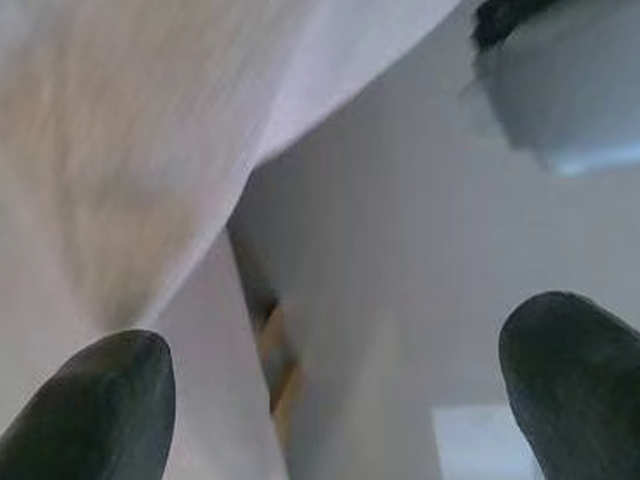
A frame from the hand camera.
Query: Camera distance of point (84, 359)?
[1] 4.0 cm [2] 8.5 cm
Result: 2
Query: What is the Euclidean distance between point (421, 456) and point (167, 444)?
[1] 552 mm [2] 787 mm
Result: 2
